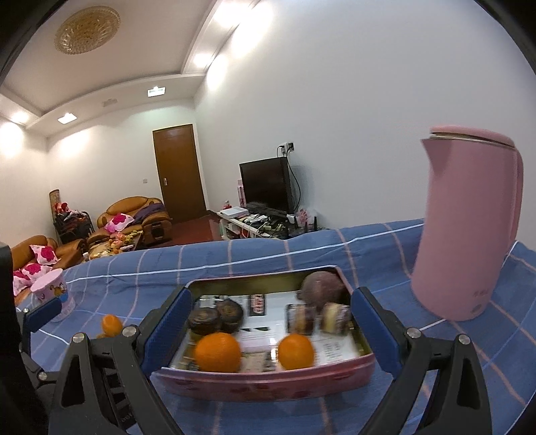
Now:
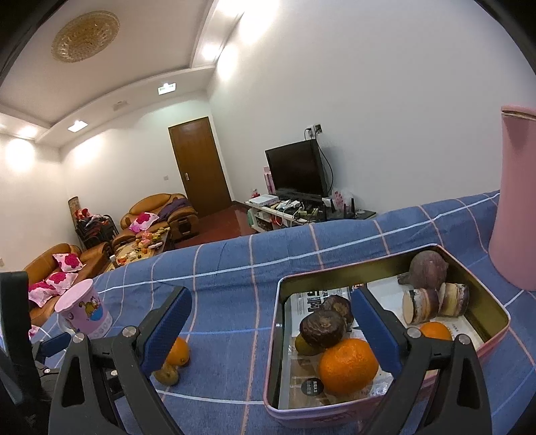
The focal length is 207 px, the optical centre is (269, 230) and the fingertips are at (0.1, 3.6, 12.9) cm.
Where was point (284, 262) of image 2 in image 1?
[202, 269]
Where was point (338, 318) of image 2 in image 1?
[215, 314]
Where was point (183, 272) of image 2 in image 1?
[131, 270]
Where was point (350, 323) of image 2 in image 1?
[236, 323]
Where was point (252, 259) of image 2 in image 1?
[179, 265]
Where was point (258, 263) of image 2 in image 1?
[183, 268]
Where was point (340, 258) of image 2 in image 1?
[247, 271]
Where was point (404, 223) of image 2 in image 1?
[315, 244]
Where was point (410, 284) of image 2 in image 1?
[303, 300]
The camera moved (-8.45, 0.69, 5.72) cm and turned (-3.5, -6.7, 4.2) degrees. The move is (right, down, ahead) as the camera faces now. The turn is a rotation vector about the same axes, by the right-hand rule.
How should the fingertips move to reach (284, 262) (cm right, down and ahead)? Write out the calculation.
Same point in image 1: (202, 269)
Lens distortion: too large to triangulate
Estimated depth: about 26.7 cm
Right of the camera = (x - centre x) * depth / focal length = (284 - 269) * 26.7 / 207 = 1.9 cm
Down from the camera = (y - centre y) * depth / focal length = (262 - 230) * 26.7 / 207 = 4.1 cm
From the fingertips = (right, down, depth) - fingertips = (1.9, 4.1, 26.7) - (0.1, 3.6, 12.9) = (1.8, 0.5, 13.8) cm
Between the fingers? no
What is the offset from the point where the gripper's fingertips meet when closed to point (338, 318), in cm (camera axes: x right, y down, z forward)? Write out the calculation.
Same point in image 1: (215, 314)
Lens distortion: too large to triangulate
Estimated depth: about 15.1 cm
Right of the camera: about 5.6 cm
Down from the camera: about 7.2 cm
From the fingertips = (right, down, depth) - fingertips = (5.6, 7.2, 15.1) - (0.1, 3.6, 12.9) = (5.5, 3.6, 2.2) cm
Between the fingers? no
